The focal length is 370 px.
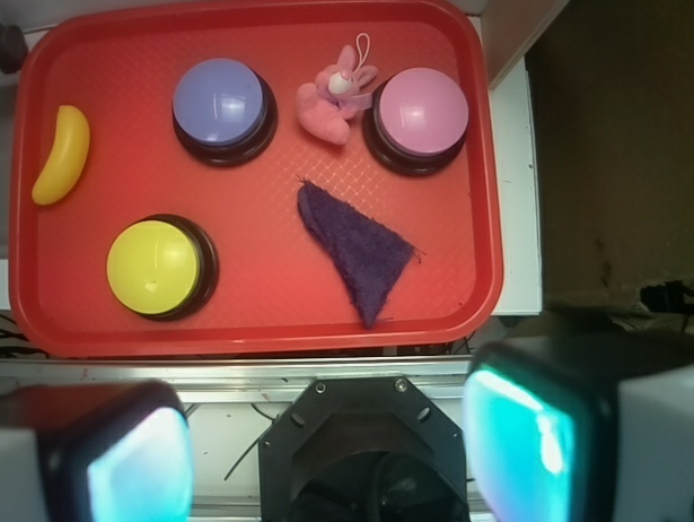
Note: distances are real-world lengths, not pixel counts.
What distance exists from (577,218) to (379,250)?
0.168 m

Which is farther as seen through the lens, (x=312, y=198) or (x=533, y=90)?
(x=533, y=90)

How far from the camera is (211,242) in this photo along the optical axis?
11.78 inches

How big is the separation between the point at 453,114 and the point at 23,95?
0.370 m

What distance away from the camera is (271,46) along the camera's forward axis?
1.051ft

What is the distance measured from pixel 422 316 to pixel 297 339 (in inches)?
4.09

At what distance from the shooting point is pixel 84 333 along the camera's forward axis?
0.933 ft

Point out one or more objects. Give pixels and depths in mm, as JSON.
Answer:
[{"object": "cloth", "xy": [357, 249], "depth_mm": 293}, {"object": "purple button", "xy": [221, 101], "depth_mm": 279}, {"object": "tray", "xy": [99, 332], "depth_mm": 286}]

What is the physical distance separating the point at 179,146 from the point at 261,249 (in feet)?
0.369

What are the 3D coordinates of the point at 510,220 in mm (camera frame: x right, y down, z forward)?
(141, -35, 323)

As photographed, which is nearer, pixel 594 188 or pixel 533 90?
pixel 594 188

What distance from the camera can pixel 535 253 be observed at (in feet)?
1.059

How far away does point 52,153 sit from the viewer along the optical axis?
0.282 metres

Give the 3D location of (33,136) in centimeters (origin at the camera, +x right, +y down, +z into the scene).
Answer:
(-27.3, -11.0, 29.3)

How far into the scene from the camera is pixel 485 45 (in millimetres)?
327

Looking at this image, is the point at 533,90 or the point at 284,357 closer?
the point at 284,357

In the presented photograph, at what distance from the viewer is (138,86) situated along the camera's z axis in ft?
1.013

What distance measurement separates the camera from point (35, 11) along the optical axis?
0.965ft
